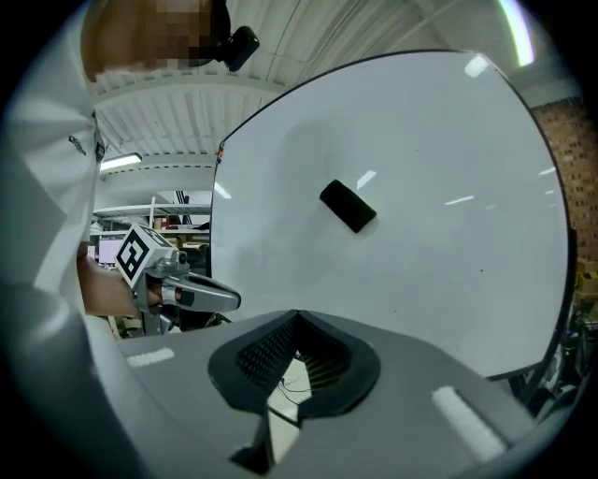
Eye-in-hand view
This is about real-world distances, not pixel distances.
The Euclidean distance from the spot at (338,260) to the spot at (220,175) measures 26.0 inches.
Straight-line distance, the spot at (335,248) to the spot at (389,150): 9.6 inches.
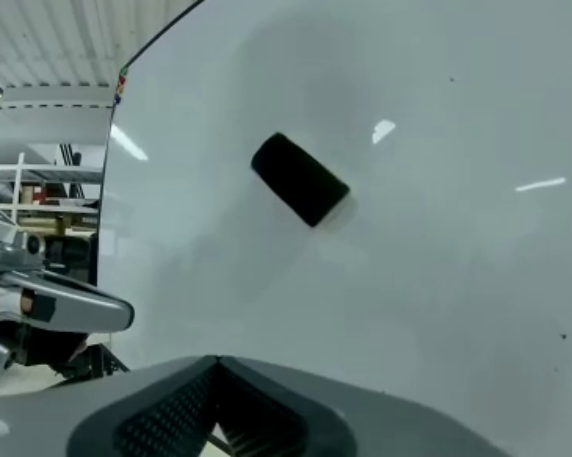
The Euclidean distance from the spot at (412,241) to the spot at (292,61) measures 11.0 inches.
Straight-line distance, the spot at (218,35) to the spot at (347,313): 20.6 inches.
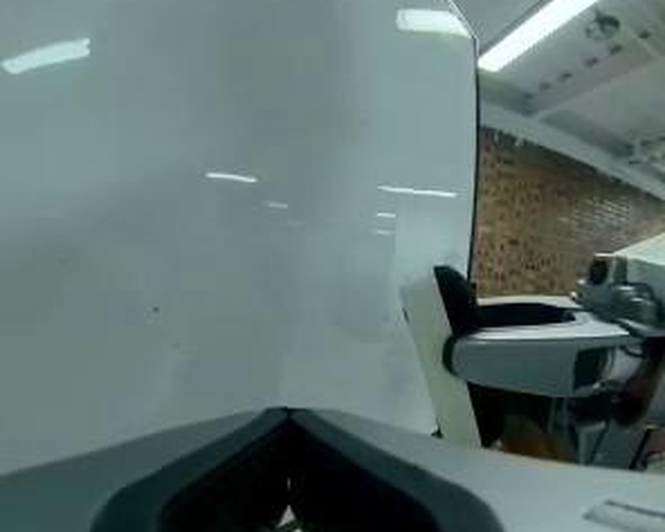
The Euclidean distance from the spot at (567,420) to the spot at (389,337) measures 11.8 inches.
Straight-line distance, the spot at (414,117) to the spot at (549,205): 152.2 inches.
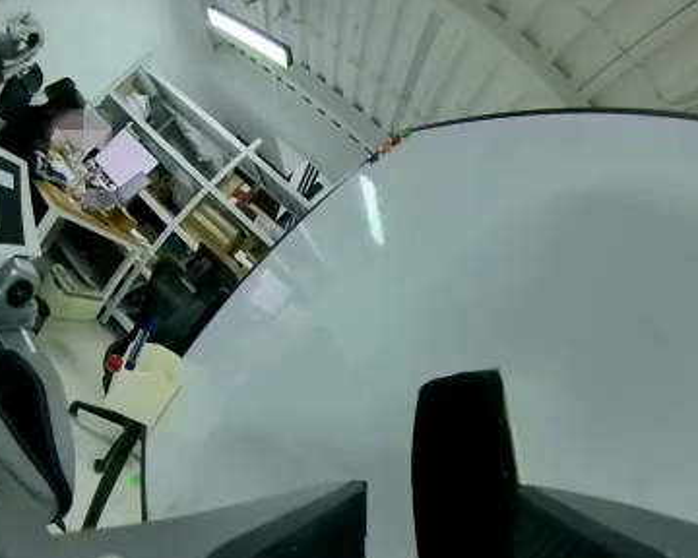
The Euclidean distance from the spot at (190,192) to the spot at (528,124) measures 168.1 inches.
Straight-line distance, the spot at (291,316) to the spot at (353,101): 132.5 inches.
